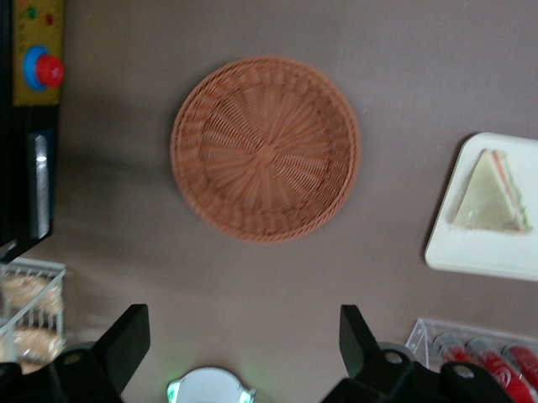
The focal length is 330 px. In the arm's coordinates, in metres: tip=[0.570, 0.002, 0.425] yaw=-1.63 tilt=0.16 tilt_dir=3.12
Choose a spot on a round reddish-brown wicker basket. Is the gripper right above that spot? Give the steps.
Round reddish-brown wicker basket: pixel (266, 150)
Spot straight below the gripper: (260, 158)
Offset right in the image ≈ 0.009 m
Offset up in the image ≈ 0.014 m
Image right, in the arm's axes = (cos(yaw), sin(yaw)) = (cos(-1.63), sin(-1.63)) = (-0.059, -0.998)
Image up, in the arm's axes = (-sin(yaw), cos(yaw)) = (0.998, -0.059)
Move = offset right * image right + offset up * image up = 0.009 * (-0.059, -0.998) + 0.014 * (0.998, -0.059) = (0.013, -0.010) m
Goal = tip + move = (0.570, 0.002) + (0.013, -0.010) = (0.583, -0.008) m
Distance to move = sqrt(0.013^2 + (-0.010)^2) = 0.016 m
Lined up (within 0.02 m)? 0.016 < 0.02, so yes
